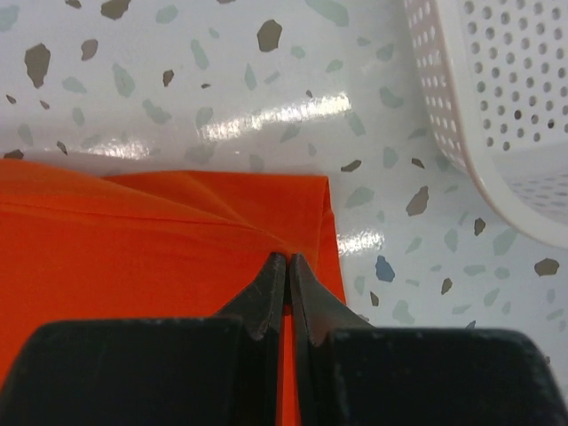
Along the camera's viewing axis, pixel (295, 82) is 21.9 cm out.
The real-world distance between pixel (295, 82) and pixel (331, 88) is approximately 2.3 cm.
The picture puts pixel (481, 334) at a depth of 3.3 cm.
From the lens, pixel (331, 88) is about 22.1 cm away.
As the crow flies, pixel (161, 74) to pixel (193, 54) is 2.3 cm.
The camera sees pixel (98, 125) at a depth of 21.7 cm.
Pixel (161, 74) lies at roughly 21.3 cm from the camera.
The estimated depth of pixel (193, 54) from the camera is 21.2 cm.
